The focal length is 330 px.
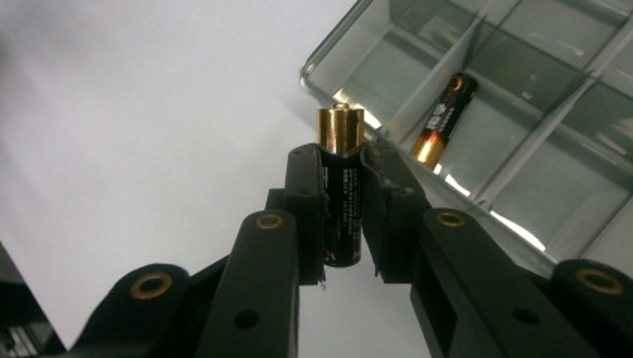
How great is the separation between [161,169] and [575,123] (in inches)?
8.84

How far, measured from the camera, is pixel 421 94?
14.0 cm

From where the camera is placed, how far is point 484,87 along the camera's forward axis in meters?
0.17

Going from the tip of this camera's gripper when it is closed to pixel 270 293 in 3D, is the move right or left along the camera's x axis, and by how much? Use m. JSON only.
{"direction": "left", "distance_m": 0.016}

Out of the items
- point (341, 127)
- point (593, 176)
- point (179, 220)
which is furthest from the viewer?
point (179, 220)

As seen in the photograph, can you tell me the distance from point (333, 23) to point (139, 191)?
0.16 meters

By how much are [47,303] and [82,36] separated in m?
0.19

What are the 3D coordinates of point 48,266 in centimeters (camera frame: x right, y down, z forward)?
(-17.8, 5.8, 21.5)

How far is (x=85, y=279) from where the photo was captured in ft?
0.67

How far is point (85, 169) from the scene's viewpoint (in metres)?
0.22

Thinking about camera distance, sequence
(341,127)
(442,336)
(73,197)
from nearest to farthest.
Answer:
(442,336)
(341,127)
(73,197)

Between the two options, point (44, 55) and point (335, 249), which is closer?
point (335, 249)

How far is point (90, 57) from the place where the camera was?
23.9cm

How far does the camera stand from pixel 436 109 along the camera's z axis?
0.16 metres

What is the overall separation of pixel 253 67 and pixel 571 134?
0.574 ft

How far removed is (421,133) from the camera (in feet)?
0.53

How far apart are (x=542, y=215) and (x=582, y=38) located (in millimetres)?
92

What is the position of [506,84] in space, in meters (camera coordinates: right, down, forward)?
(0.093, -0.046, 0.157)

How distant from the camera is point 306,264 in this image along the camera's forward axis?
0.267ft

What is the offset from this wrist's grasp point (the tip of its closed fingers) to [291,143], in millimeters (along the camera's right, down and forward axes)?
(-23, -27, 74)

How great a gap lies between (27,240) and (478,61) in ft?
0.99

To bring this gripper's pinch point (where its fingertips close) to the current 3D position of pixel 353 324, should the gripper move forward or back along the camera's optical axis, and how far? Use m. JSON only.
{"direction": "forward", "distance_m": 0.049}

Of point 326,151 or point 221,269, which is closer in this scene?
point 221,269

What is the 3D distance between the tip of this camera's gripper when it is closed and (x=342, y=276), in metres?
0.07

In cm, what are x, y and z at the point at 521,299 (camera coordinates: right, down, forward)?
(3.3, 2.0, 5.2)

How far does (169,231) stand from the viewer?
196 millimetres

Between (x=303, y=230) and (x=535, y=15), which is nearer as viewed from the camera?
(x=303, y=230)
